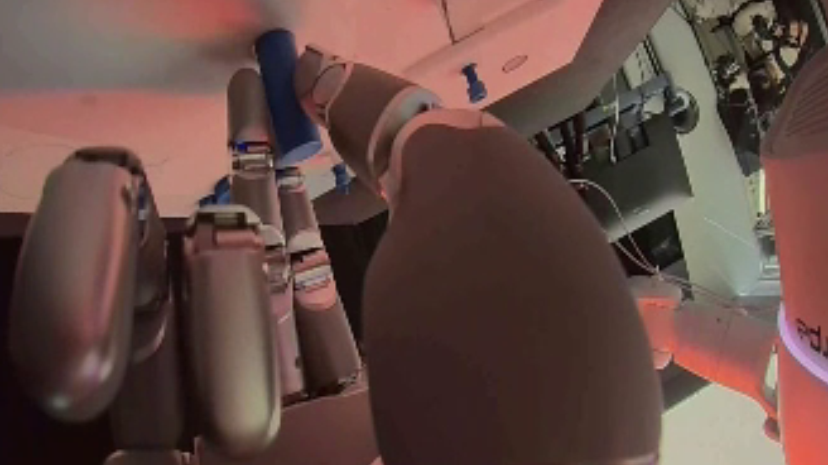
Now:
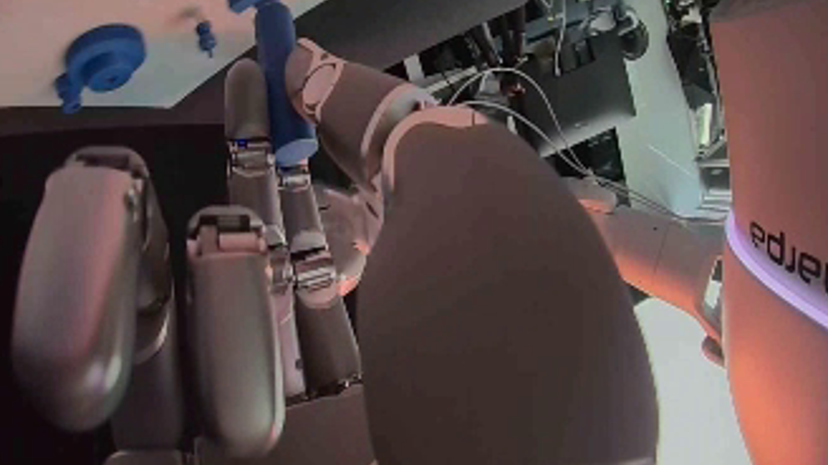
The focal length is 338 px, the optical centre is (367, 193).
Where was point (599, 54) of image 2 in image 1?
[653, 136]
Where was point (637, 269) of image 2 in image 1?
[701, 358]
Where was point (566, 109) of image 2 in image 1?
[624, 196]
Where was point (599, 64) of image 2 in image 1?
[653, 146]
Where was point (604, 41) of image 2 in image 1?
[657, 123]
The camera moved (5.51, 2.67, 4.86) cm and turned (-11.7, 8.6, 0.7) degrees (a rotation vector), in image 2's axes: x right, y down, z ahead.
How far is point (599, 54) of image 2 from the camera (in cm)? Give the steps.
Same point in image 1: (653, 136)
Lens distortion: too large to triangulate
Depth ≈ 127.8 cm
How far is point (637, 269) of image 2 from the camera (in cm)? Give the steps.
Same point in image 1: (701, 358)
Lens distortion: too large to triangulate
Depth ≈ 39.2 cm
